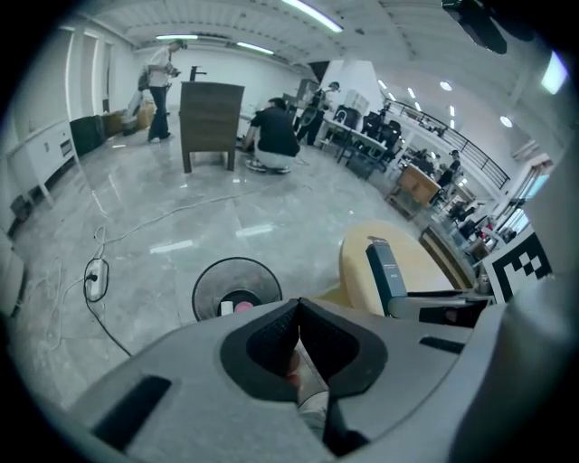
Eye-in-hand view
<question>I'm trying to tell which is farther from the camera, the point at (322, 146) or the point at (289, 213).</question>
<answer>The point at (322, 146), I'd say.</answer>
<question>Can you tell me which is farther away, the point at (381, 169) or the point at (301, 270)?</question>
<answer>The point at (381, 169) lies farther out.</answer>
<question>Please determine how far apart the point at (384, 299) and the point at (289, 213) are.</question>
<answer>That's roughly 89 cm.</answer>
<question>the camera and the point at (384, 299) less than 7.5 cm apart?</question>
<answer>no</answer>
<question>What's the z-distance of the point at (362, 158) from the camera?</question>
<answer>The camera is 254 cm from the point at (362, 158).</answer>
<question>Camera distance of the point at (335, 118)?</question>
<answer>Close to 269 cm.</answer>
